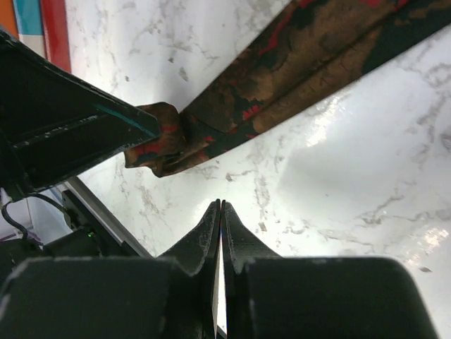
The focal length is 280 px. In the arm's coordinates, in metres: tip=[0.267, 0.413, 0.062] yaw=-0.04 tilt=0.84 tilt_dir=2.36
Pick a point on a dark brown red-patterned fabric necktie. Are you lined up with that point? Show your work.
Dark brown red-patterned fabric necktie: at (320, 45)
Spot straight below the gripper: (267, 182)
Gap right in the image ≈ 0.031 m
Gap up in the image ≈ 0.081 m
Image right, in the arm's axes = (cos(yaw), sin(yaw)) = (cos(-0.04), sin(-0.04)) = (0.999, -0.040)
Image up, in the arm's axes = (-sin(yaw), cos(yaw)) = (0.040, 0.999)
Move = gap right * image right + gap up * image up = 0.031 * (0.999, -0.040) + 0.081 * (0.040, 0.999) = (0.034, 0.080) m
New position = tip + move = (0.267, 0.413) + (0.034, 0.080) = (0.301, 0.493) m
Length of the move = sqrt(0.034^2 + 0.080^2) = 0.087 m
Lined up (within 0.02 m)? 0.087 >= 0.02, so no
